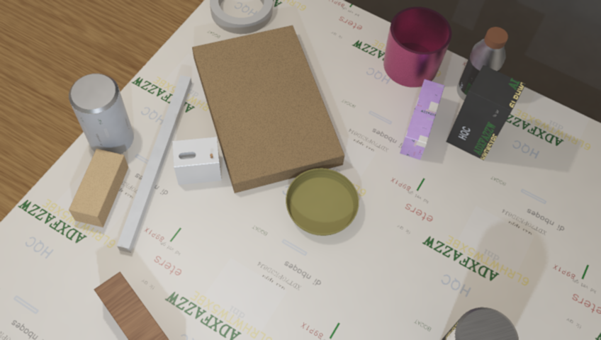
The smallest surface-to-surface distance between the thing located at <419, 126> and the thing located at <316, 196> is 0.098m.
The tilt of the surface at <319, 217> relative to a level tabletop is 0 degrees.
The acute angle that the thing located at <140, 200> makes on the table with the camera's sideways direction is 78 degrees.
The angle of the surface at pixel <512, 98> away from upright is 90 degrees.
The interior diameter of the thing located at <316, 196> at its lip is 0.100m.
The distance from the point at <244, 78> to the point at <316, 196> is 0.217m.
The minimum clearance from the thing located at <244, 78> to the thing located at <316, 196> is 0.004m.
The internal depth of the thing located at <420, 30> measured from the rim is 0.079m.
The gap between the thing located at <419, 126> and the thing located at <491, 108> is 0.029m.
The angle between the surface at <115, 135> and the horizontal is 90 degrees.
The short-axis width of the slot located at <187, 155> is 0.011m.
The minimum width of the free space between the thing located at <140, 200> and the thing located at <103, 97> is 0.036m.
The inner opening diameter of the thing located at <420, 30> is 0.085m.
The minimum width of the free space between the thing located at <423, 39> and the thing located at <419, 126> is 0.017m.
